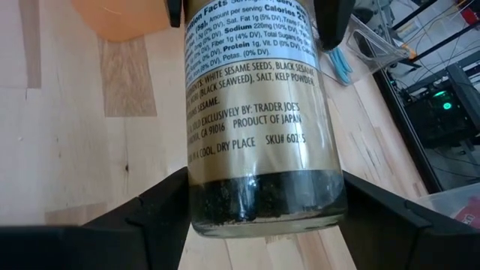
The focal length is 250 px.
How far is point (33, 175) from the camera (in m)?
0.176
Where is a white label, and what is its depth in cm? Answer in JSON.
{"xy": [241, 30], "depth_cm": 7.9}
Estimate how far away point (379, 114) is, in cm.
49.5
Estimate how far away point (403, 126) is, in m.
0.509
